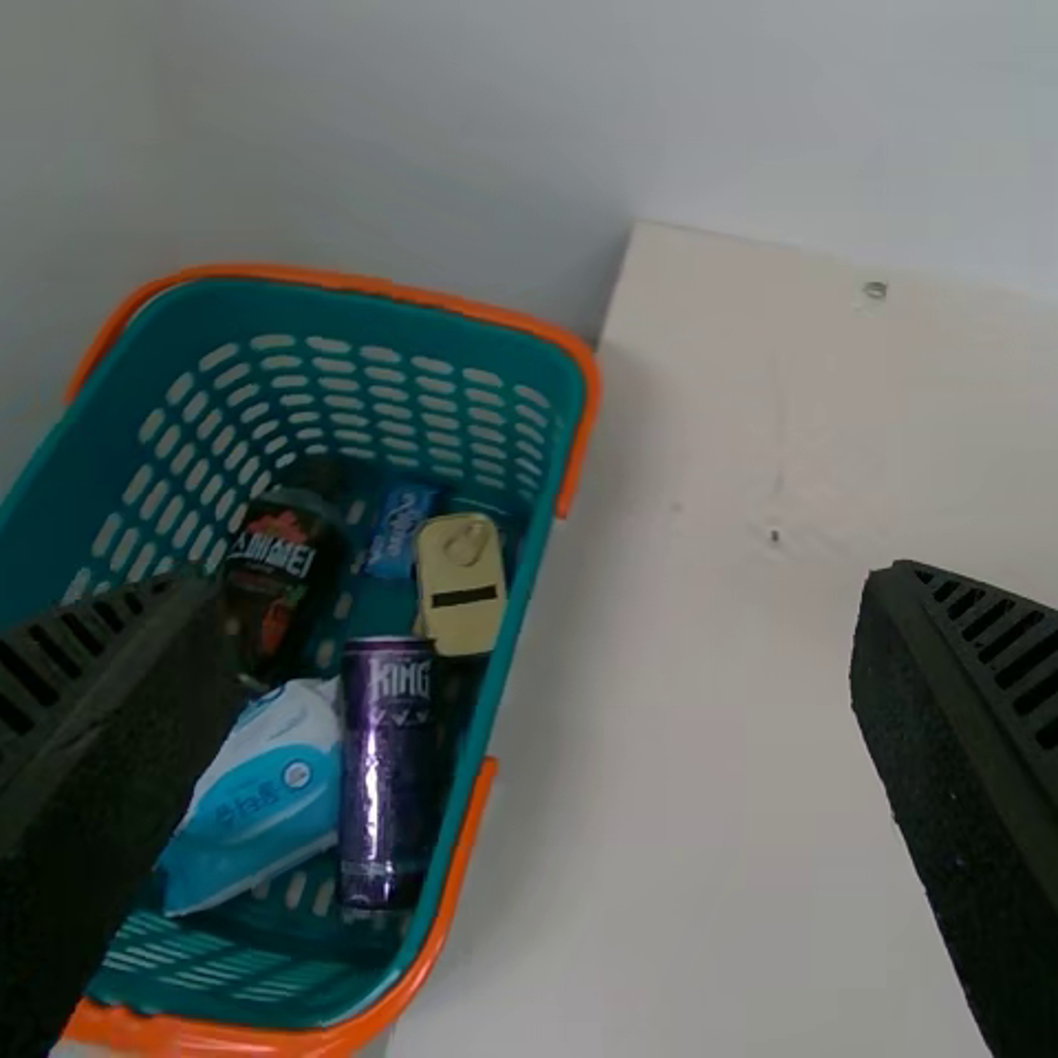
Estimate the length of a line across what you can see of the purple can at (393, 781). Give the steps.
Real size ~ 14.6 cm
Edge pixels: (392, 907), (396, 638)
Size in the image = sqrt((396 - 392)**2 + (907 - 638)**2) = 269 px
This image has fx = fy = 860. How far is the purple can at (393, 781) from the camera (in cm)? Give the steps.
Depth = focal length * real size / size in the image = 860 * 14.6 / 269 = 46.7 cm
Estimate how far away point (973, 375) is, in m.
0.544
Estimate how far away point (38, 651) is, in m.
0.093
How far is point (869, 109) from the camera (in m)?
0.483
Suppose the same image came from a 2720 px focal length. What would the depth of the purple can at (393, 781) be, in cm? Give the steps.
Depth = focal length * real size / size in the image = 2720 * 14.6 / 269 = 147.6 cm
